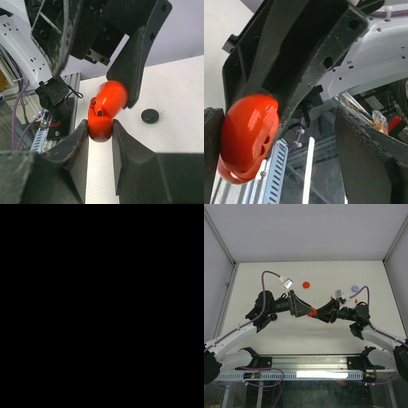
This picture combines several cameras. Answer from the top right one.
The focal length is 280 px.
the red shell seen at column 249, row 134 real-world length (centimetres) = 5.0
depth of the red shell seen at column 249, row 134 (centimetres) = 13.7
